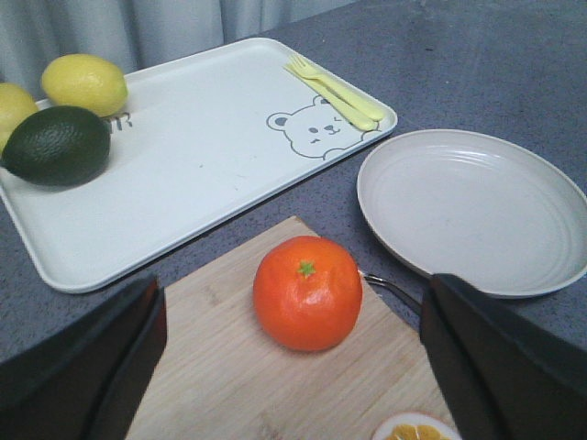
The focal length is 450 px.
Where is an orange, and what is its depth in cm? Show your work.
Position in the image: (307, 291)
Edge pixels: (307, 236), (307, 351)
Span in the image = 351 - 236 = 115 px
Physical span ≈ 7.1 cm
Depth = focal length * physical span / span in the image = 450 * 7.1 / 115 = 27.8 cm
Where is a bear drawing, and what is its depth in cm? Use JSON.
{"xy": [311, 131], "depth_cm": 48.9}
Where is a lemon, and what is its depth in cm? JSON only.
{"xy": [85, 84], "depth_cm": 44.3}
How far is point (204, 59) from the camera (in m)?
0.587
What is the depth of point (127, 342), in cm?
9.2
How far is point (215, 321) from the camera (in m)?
0.305
